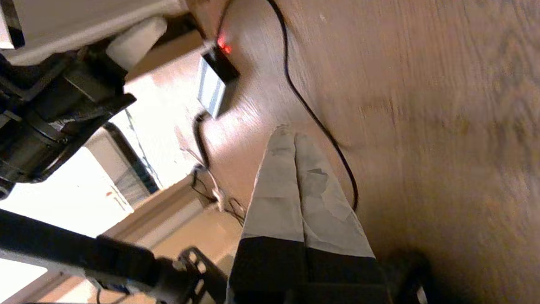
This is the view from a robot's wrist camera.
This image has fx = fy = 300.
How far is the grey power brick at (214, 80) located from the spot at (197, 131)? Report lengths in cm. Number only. 52.7
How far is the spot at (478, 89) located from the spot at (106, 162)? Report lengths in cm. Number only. 319.1
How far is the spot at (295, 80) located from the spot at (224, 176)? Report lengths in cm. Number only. 80.3
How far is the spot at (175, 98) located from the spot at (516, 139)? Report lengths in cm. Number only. 115.1
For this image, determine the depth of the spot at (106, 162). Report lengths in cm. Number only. 294.1
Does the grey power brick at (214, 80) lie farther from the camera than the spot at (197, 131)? No.
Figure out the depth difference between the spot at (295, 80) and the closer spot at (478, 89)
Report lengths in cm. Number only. 25.0
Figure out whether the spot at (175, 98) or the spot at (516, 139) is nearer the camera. spot at (516, 139)
